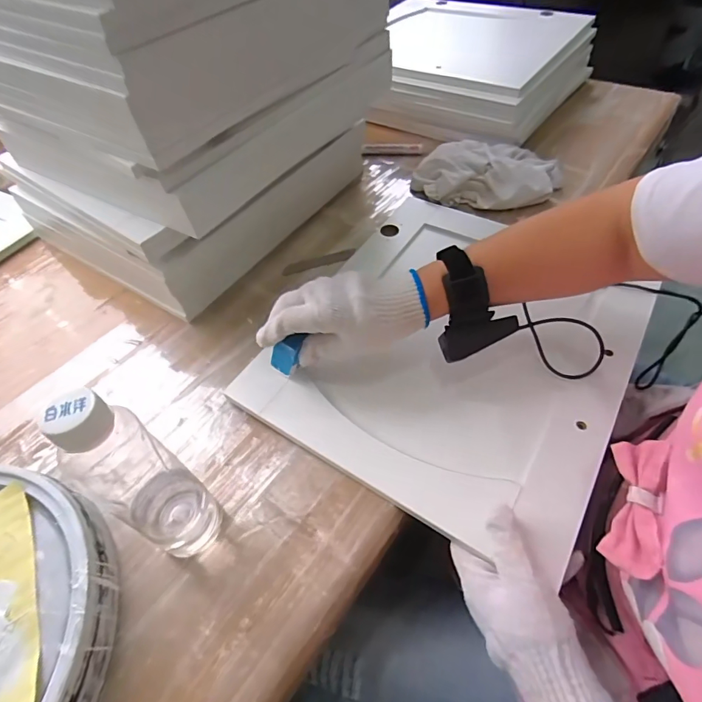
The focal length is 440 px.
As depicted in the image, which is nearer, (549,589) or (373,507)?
(549,589)

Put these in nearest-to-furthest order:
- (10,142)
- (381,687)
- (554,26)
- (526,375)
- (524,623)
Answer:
(524,623)
(381,687)
(526,375)
(10,142)
(554,26)

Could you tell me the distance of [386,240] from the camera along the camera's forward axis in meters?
0.578

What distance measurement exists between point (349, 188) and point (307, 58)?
231 millimetres

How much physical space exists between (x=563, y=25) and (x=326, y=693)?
1.096m

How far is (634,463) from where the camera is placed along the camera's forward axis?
1.024ft

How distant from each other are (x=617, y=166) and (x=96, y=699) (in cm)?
86.2

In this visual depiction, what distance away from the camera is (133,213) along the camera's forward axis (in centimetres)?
47.2

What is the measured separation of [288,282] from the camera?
1.844ft

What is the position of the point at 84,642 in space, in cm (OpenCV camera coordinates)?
(-18.4, 20.2, 31.1)

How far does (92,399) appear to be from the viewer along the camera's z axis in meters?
0.245

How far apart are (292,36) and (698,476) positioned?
507 millimetres

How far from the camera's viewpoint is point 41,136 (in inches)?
18.34

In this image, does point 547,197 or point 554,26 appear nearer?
point 547,197

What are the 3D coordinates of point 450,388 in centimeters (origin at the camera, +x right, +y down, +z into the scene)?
(10.1, 3.7, 44.2)

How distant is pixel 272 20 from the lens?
40.8 centimetres

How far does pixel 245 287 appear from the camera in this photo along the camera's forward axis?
565 mm

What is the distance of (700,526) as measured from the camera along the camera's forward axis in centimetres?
24.6

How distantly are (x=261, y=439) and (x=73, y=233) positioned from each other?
38.2cm

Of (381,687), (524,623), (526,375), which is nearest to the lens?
(524,623)

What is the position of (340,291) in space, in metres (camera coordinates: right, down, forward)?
(-0.008, -0.052, 0.379)

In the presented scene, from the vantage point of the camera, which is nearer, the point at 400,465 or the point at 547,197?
the point at 400,465

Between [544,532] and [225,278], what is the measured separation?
1.442ft
